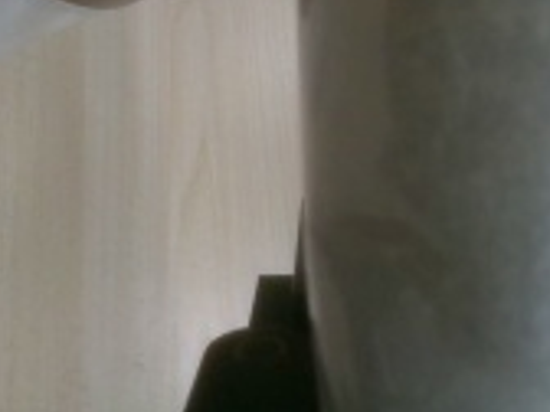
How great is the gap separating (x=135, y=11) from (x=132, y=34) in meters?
0.012

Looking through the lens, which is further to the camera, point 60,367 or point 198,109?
point 198,109

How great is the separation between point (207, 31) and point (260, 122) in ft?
0.180

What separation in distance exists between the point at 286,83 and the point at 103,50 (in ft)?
0.496

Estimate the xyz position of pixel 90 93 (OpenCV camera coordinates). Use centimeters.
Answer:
(-6.7, -4.1, 26.6)

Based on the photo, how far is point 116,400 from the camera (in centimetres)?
24.6

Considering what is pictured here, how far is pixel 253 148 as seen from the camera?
362 millimetres

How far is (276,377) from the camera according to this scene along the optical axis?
77 mm

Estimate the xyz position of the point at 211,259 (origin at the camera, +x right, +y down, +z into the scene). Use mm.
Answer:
(-27, 23, 310)

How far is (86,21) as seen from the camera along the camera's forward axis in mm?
274

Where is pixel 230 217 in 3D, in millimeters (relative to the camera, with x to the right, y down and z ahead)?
(-20, 5, 331)

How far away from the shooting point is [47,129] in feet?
0.803

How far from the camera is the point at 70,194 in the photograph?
0.814 feet

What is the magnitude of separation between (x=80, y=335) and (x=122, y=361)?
2.2 cm

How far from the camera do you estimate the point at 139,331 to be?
0.262 metres

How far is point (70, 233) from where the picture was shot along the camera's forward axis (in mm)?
245

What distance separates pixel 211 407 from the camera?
0.073 meters

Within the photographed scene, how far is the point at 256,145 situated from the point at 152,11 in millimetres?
88
